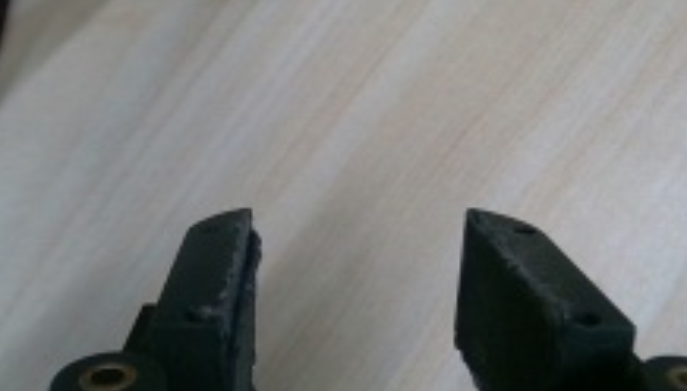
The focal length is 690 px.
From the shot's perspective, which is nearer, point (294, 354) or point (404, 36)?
point (294, 354)

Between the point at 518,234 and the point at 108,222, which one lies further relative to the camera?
the point at 108,222

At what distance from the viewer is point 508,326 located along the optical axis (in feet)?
0.283

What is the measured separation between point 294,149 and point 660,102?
0.087 m

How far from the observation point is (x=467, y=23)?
164mm

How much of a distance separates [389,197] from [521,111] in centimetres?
3.8

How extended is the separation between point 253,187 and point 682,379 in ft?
0.314

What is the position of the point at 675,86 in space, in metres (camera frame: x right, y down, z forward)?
(0.078, -0.025, 0.167)

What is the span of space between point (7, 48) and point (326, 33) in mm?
71

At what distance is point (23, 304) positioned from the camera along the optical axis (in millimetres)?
135

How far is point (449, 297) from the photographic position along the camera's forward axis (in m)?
0.148

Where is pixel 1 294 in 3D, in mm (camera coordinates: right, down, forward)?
(-70, 20, 135)

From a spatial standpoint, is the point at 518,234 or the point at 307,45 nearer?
the point at 518,234

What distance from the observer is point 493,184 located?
15.5 cm

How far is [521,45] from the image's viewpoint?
16.4 cm

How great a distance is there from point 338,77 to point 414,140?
22 mm

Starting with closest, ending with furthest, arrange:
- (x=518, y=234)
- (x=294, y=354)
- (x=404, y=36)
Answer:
(x=518, y=234) < (x=294, y=354) < (x=404, y=36)

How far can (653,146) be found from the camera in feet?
0.534

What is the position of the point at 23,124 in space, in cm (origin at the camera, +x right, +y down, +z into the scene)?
(-6.9, -1.5, 14.4)

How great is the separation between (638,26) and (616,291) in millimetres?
64

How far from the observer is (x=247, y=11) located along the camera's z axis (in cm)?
15.7

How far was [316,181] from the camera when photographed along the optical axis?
0.491ft

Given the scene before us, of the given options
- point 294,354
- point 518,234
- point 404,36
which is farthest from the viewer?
point 404,36
